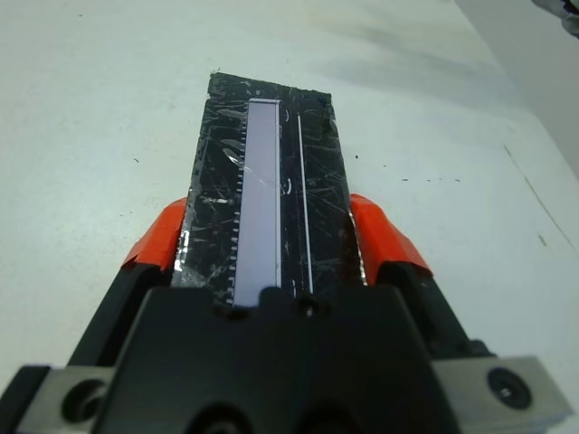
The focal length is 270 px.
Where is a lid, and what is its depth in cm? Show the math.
Position in the image: (267, 193)
Opposite edges: (191, 183), (349, 213)
Apparent span = √((349 − 191)² + (213 − 183)²) = 161 px
Real span ≈ 6.5 cm
Depth = focal length × real span ÷ apparent span = 270 × 6.5 ÷ 161 = 10.9 cm
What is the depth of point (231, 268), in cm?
9.3
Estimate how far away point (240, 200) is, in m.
0.107
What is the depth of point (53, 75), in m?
0.167
